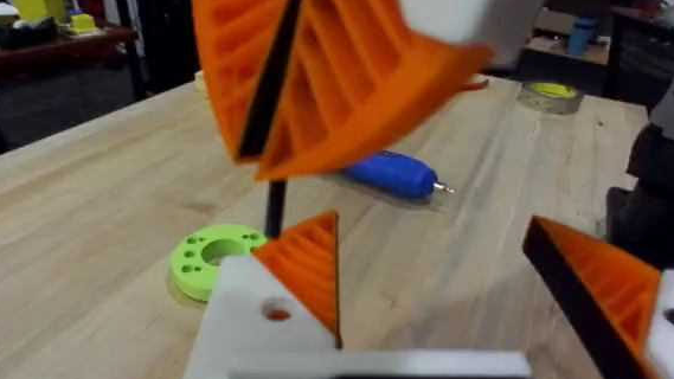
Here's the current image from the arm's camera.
- How far from the camera would you say the point at (x=447, y=209) is? A rough figure will do.
- 20 inches
- For this image, determine the depth of the point at (x=56, y=96). A rough figure will do.
- 116 inches
- Which of the point at (x=615, y=198) and the point at (x=96, y=49) is at the greater distance from the camera?
- the point at (x=96, y=49)
- Length of the straight line joining the point at (x=449, y=33) and the point at (x=556, y=286)? A rough figure will do.
- 4 inches
- Find the depth of the point at (x=164, y=197). A rough figure will do.
- 19 inches
- Which one's further back, the point at (x=449, y=33) or the point at (x=556, y=286)?
- the point at (x=556, y=286)
- Say how far the point at (x=447, y=209) is from the point at (x=56, y=96). A rough figure will do.
- 128 inches
